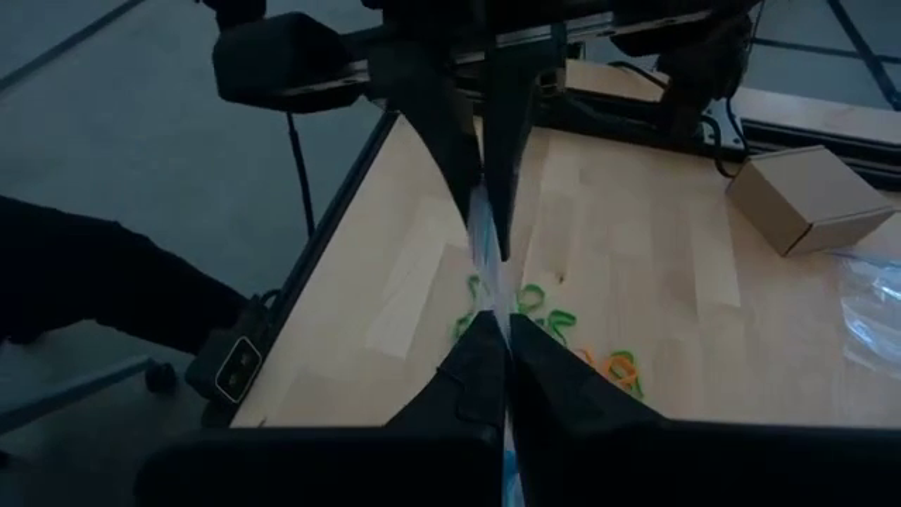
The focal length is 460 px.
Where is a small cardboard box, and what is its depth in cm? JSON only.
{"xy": [808, 203], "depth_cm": 46.6}
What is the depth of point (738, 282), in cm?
46.5
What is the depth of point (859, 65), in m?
2.183
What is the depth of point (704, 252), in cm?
48.8
